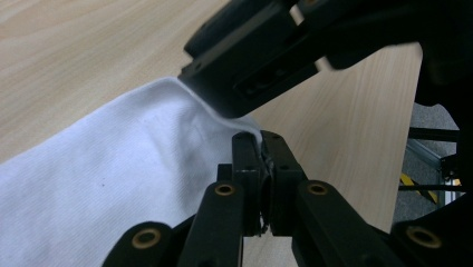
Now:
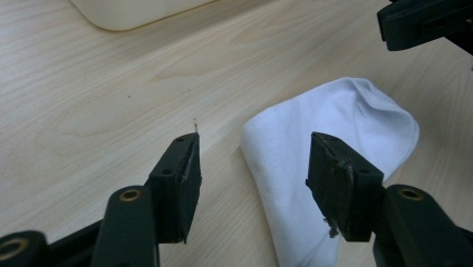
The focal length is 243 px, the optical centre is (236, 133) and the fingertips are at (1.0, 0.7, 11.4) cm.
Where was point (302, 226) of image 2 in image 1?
out of view
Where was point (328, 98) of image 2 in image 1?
[137, 118]
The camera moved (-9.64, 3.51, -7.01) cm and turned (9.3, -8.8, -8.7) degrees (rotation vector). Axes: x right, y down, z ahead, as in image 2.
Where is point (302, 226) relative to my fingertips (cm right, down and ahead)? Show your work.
Match in image 1: out of view, so can't triangulate
Depth ≈ 13.4 cm
Right of the camera = (x − centre x) × depth / focal length = (302 − 236) × 13.4 / 243 = 3.6 cm
Down from the camera = (y − centre y) × depth / focal length = (226 − 133) × 13.4 / 243 = 5.1 cm
Offset = (right, down, depth) − fingertips = (3.6, 5.1, 13.4) − (1.0, 0.7, 11.4) = (2.6, 4.4, 2.0) cm
Between the fingers? no
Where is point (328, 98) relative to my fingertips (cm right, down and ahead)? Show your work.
Match in image 1: (137, 118)
Lens distortion: small
Corrected for the turn = (137, 118) rotated by (-9.3, 8.8, 8.7) degrees = (179, 146)
Parallax in x = 179 − 328 = -149 px
Pixels from centre = 179 − 236 = -57 px
Depth = (focal length × move right − pixels from centre × move ahead) / parallax = (243 × (-9.64) − (-57) × (-7.01)) / (-149) = (-2342.52 − 399.57) / (-149) = -2742.09 / (-149) = 18.4 cm
Right of the camera = (x − centre x) × depth / focal length = (328 − 236) × 18.4 / 243 = 7.0 cm
Down from the camera = (y − centre y) × depth / focal length = (98 − 133) × 18.4 / 243 = -2.7 cm
Offset = (right, down, depth) − fingertips = (7.0, -2.7, 18.4) − (1.0, 0.7, 11.4) = (6.0, -3.4, 7.0) cm
Between the fingers? no
